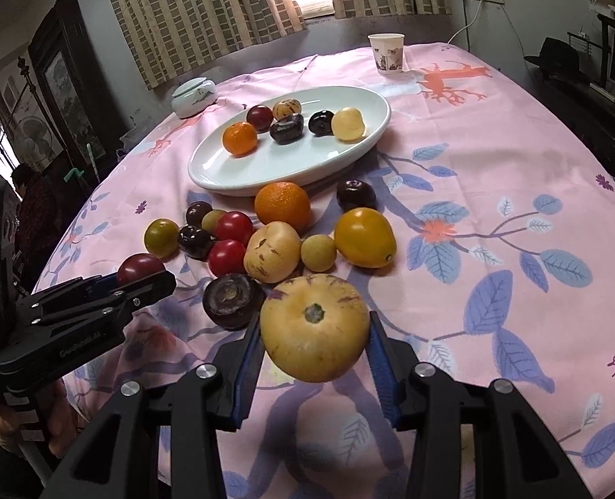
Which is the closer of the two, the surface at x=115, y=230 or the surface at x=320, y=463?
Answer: The surface at x=320, y=463 is nearer the lens.
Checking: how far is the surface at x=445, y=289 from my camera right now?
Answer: 6.0 in, roughly.
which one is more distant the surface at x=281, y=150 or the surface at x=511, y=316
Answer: The surface at x=281, y=150 lies farther out.
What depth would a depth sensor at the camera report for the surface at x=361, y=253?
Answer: It's 6.5 in away.
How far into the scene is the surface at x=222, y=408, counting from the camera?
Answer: The surface at x=222, y=408 sits about 2.6 in away.
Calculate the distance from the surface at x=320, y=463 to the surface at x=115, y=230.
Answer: Straight line: 16.2 in.
